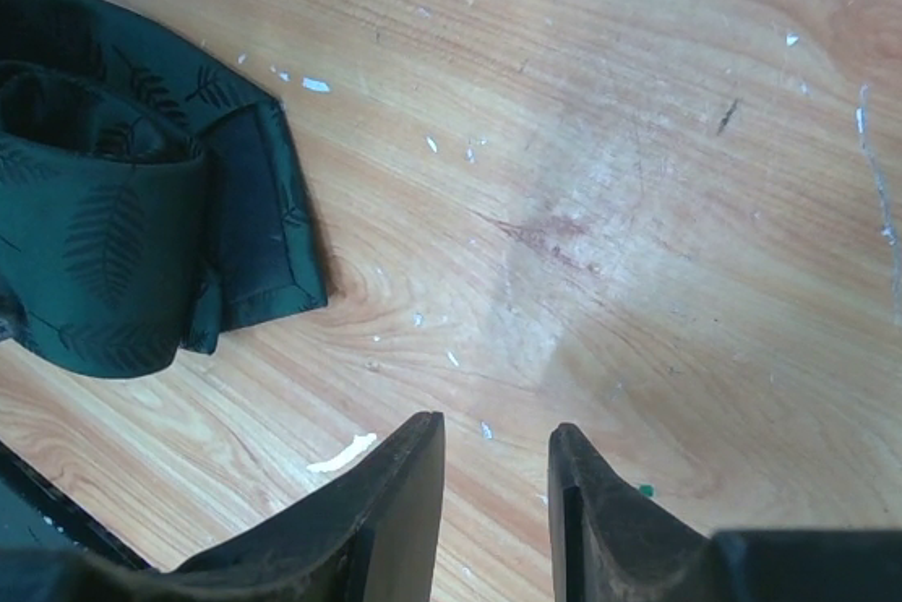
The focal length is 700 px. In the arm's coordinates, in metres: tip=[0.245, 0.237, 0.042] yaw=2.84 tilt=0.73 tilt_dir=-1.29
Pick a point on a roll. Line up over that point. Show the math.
Roll: at (67, 206)
Spot straight below the gripper: (547, 390)
Offset right in the picture ≈ -0.102 m
Offset up in the picture ≈ 0.047 m
Picture right, in the arm's axes = (cos(yaw), sin(yaw)) = (cos(2.84), sin(2.84)) = (-0.955, 0.297)
Picture up, in the arm's axes = (-sin(yaw), cos(yaw)) = (-0.297, -0.955)
Move = offset right × picture right + offset up × picture up = -0.102 × (-0.955, 0.297) + 0.047 × (-0.297, -0.955) = (0.083, -0.075) m
Goal = tip + move = (0.245, 0.237) + (0.083, -0.075) = (0.328, 0.162) m
Length of the move = √(0.083² + (-0.075)²) = 0.112 m
Lined up before moving (within 0.02 m)? 0.112 ≥ 0.02, so no
